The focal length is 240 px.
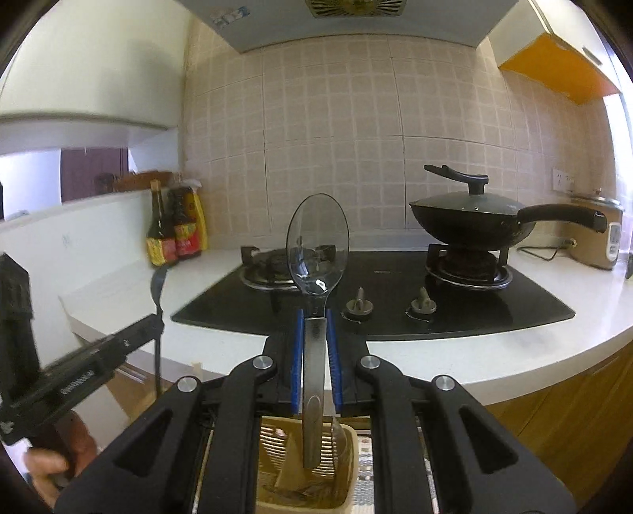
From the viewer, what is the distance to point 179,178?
31.33 inches

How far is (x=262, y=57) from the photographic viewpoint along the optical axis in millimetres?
641

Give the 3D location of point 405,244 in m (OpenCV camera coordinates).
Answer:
(0.287, -0.040, 0.739)

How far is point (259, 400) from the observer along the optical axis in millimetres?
66

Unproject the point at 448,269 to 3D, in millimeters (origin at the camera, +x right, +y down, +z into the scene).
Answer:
(282, 27, 463)

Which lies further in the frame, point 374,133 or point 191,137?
point 191,137

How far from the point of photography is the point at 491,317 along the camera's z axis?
11.70 inches

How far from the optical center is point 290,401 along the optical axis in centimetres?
6.6

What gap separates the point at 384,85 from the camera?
62.0 cm

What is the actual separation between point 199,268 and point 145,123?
55.4 centimetres

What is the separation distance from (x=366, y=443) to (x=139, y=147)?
1.234 m

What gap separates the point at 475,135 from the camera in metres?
0.608

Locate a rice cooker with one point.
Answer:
(595, 237)

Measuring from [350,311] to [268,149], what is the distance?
0.629 m

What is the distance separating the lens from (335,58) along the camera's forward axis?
613mm

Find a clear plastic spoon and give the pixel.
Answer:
(317, 241)

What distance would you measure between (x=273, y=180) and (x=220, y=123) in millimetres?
310

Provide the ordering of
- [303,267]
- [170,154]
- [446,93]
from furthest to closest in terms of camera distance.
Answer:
[170,154], [446,93], [303,267]

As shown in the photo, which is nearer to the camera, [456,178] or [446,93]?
[456,178]
